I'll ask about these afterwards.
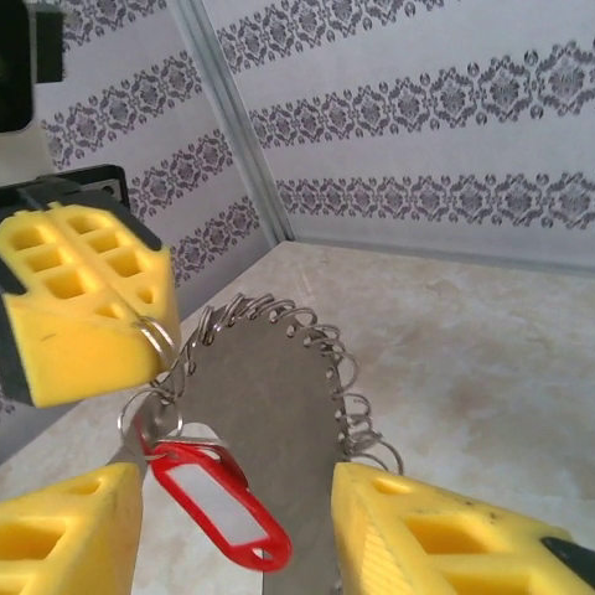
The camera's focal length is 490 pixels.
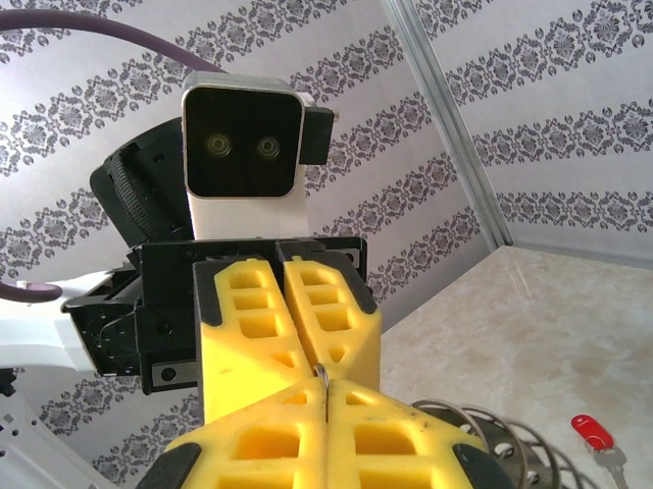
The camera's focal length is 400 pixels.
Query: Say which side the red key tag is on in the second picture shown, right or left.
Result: right
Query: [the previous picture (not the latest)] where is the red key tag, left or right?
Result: left
